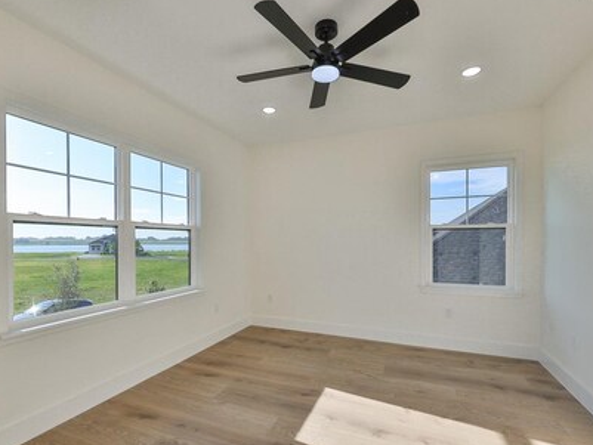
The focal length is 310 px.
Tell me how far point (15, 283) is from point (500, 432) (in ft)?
10.9

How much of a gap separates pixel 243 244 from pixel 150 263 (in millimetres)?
1605

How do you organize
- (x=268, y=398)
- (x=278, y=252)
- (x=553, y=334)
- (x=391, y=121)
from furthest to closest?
(x=278, y=252)
(x=391, y=121)
(x=553, y=334)
(x=268, y=398)

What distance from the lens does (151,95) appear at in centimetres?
294

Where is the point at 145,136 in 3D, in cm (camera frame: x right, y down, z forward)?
(-140, -77, 287)

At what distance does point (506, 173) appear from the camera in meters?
3.49

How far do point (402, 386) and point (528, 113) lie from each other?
311cm

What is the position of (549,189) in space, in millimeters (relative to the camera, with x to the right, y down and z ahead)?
(2471, -290, 3099)

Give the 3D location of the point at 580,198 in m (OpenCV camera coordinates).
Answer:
(2.25, -0.16, 2.51)

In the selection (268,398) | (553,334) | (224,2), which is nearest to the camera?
(224,2)

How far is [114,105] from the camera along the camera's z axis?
2586 millimetres

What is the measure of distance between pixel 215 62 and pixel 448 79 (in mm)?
1973

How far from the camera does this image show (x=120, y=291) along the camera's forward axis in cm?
256

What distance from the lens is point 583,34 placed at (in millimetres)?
2220

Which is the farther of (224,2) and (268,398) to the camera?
(268,398)

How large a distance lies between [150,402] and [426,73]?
3.48 metres

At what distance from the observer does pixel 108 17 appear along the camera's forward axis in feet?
6.52

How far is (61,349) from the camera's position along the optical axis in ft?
6.74

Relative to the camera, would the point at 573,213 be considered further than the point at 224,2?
Yes

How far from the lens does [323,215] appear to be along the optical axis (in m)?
4.21

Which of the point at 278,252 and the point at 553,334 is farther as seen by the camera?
the point at 278,252

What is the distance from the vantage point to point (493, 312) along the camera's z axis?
3.38 m

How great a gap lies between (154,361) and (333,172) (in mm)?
3039
